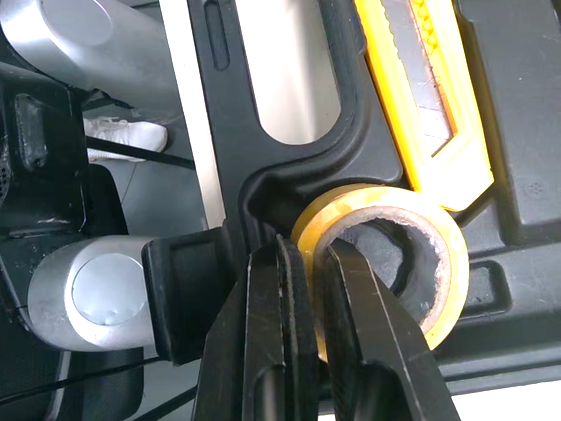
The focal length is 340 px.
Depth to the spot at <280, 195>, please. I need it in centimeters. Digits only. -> 10.5
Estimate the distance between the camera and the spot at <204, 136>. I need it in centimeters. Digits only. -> 12.8
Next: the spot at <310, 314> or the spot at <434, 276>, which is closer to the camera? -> spot at <310, 314>
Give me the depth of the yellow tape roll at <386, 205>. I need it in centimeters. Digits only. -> 8.7
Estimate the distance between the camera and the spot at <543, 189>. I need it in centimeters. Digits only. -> 9.7
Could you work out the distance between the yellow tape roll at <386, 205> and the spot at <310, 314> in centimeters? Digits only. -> 3.7
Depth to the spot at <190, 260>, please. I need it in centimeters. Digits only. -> 9.2
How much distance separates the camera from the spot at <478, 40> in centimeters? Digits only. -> 10.4
